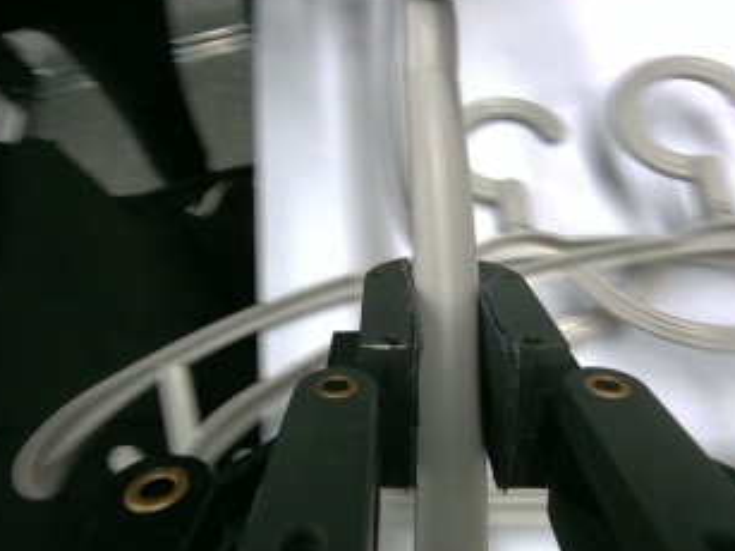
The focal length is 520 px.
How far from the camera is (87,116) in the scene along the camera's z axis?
55.96 inches

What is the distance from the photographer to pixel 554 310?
0.210 meters

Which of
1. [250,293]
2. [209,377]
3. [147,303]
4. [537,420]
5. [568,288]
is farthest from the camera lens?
[250,293]

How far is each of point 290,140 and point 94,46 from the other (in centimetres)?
25.0

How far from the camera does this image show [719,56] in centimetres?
25.0

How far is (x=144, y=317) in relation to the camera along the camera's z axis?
11.50 inches

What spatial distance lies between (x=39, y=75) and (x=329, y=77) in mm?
1616

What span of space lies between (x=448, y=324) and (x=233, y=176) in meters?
0.401

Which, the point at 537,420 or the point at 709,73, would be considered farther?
the point at 709,73

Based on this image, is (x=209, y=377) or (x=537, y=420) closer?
(x=537, y=420)

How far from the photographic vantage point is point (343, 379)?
74 millimetres

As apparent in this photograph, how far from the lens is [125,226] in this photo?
326 mm

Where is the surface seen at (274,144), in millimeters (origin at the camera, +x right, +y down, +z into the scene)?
(-49, -70, 279)

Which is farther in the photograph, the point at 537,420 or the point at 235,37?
the point at 235,37

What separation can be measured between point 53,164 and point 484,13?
11.05 inches

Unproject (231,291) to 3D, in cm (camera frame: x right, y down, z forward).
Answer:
(-8.7, 1.0, 33.8)

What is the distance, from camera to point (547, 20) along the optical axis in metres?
0.282

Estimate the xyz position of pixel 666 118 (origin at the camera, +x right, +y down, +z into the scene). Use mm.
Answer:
(143, -75, 240)

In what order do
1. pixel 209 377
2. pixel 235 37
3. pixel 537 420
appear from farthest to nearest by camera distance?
1. pixel 235 37
2. pixel 209 377
3. pixel 537 420

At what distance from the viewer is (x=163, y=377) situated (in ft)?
0.710

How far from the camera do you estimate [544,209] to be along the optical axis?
9.11 inches

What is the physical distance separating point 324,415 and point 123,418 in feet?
0.649

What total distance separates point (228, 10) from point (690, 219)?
1.510m
